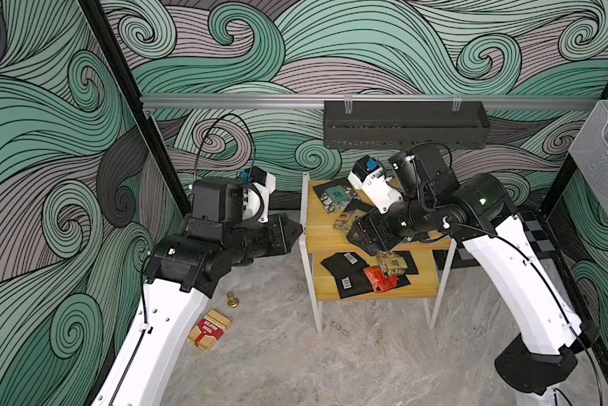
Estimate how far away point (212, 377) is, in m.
0.886
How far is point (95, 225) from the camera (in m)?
0.835
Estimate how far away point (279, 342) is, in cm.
94.6
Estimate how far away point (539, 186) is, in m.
1.210
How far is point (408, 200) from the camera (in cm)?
57.5
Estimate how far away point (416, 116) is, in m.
0.975
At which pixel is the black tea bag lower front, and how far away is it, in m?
(356, 282), 0.860 m
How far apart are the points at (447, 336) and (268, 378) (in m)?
0.453
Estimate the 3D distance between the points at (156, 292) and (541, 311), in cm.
46.9
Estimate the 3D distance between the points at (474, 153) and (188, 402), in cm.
100.0
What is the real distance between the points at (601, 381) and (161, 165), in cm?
128.8
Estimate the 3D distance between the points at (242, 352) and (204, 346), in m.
0.092
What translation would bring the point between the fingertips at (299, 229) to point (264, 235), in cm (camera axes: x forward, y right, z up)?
-11.0, -4.1, -1.3
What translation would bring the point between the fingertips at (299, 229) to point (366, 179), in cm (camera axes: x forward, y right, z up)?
-10.6, 12.0, 7.5
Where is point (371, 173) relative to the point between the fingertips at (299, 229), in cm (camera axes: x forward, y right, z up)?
-10.6, 12.8, 8.6
